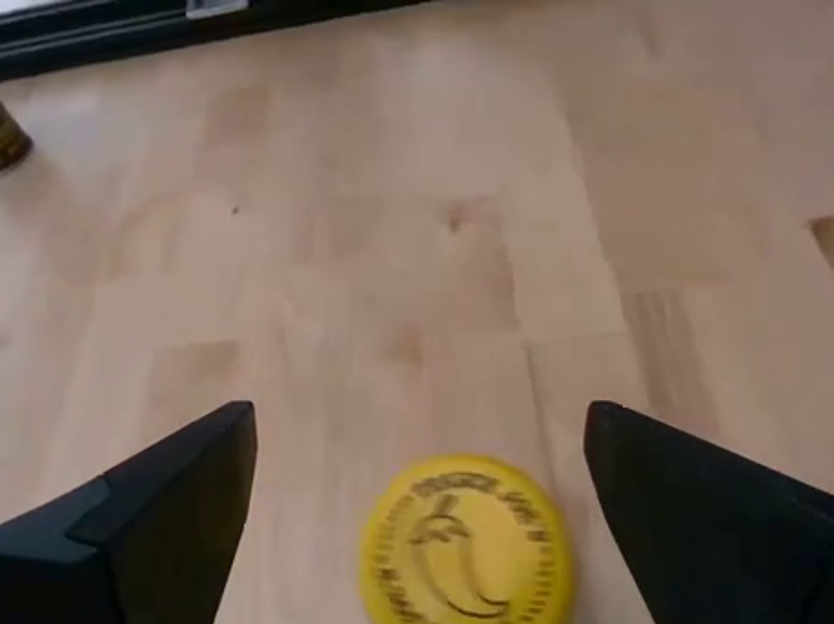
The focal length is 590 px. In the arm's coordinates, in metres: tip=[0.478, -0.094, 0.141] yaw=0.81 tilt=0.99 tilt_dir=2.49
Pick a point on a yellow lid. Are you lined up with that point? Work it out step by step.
Yellow lid: pixel (467, 555)
Going straight down, the gripper lands at: (431, 497)
Offset right in the image ≈ 0.007 m
Offset up in the image ≈ -0.013 m
Image right, in the arm's axes = (cos(yaw), sin(yaw)) = (cos(0.81), sin(0.81)) = (0.689, 0.724)
Image up, in the arm's axes = (-sin(yaw), cos(yaw)) = (-0.724, 0.689)
Move = offset right · image right + offset up · image up = 0.007 · (0.689, 0.724) + (-0.013) · (-0.724, 0.689) = (0.014, -0.004) m
New position = tip + move = (0.478, -0.094) + (0.014, -0.004) = (0.492, -0.098) m
Length of the move = √(0.014² + (-0.004)²) = 0.015 m
Lined up (within 0.02 m)? 0.015 < 0.02, so yes
